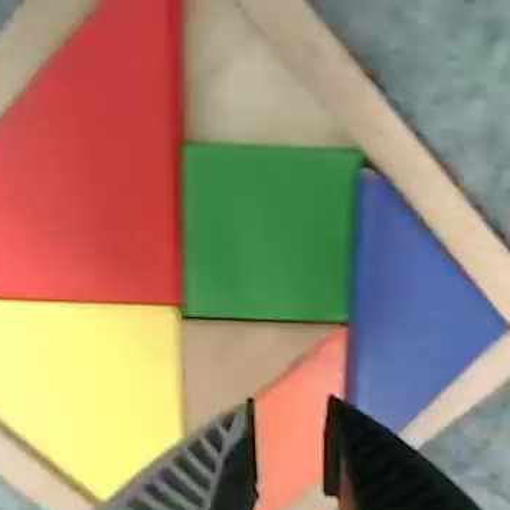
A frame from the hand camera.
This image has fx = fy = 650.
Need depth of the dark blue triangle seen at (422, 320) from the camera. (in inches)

5.4

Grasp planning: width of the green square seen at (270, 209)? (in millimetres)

34

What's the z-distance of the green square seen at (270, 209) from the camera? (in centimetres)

13.0

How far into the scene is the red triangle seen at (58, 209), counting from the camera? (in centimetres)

13.0

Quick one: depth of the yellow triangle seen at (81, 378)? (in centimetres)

14.6

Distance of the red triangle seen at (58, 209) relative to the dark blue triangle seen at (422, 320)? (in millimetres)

77

